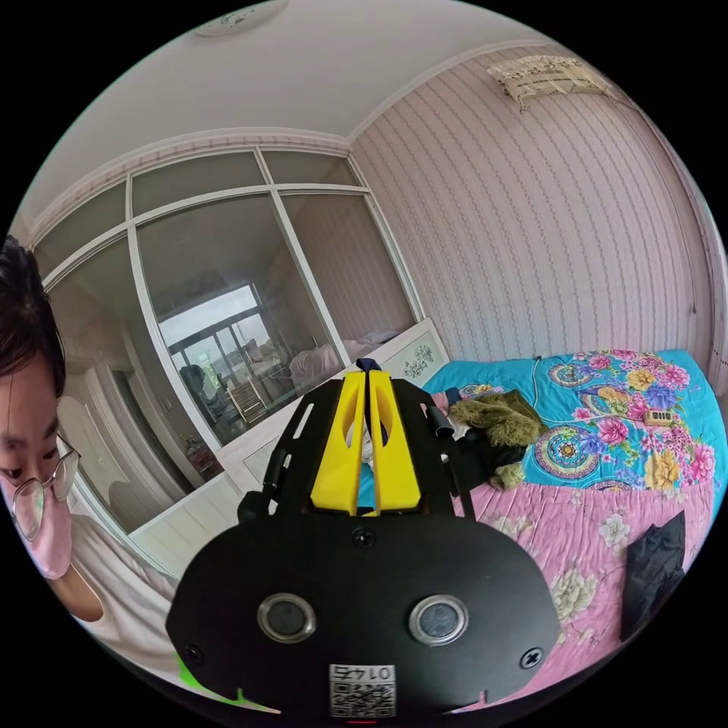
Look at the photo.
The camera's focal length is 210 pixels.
[request] depth of pixel [450, 203]
Reply in plain English.
[reply] Looks like 128 centimetres.
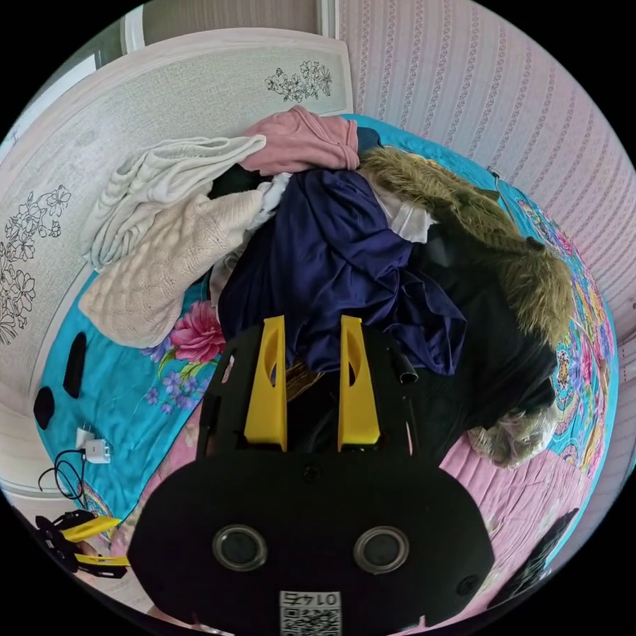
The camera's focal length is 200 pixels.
[request] depth of pixel [372, 236]
Reply in plain English.
[reply] Looks like 21 centimetres.
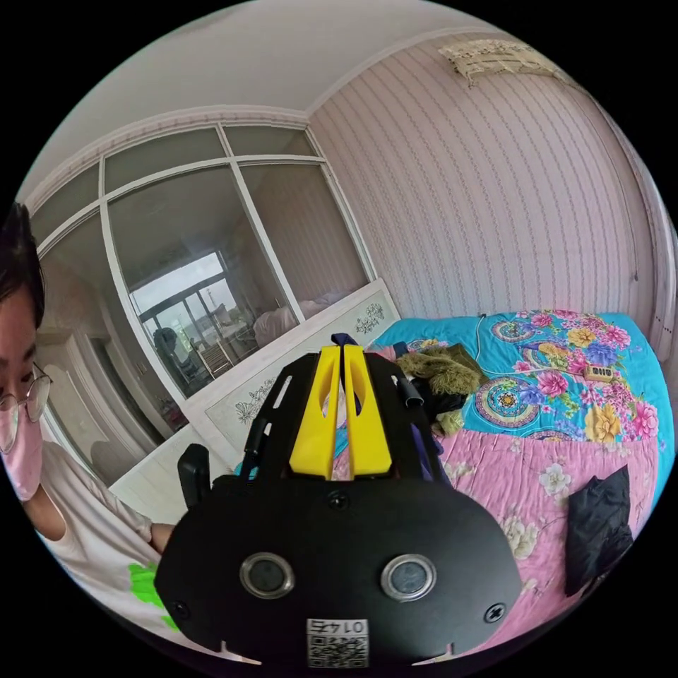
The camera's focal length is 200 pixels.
[request] depth of pixel [359, 247]
Reply in plain English.
[reply] Looks like 187 centimetres.
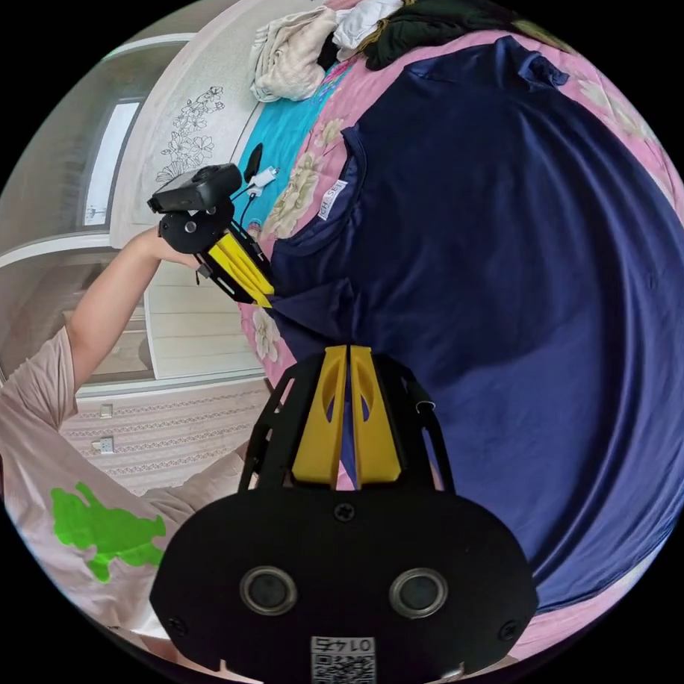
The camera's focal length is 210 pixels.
[request] depth of pixel [438, 310]
Reply in plain English.
[reply] Looks like 15 centimetres.
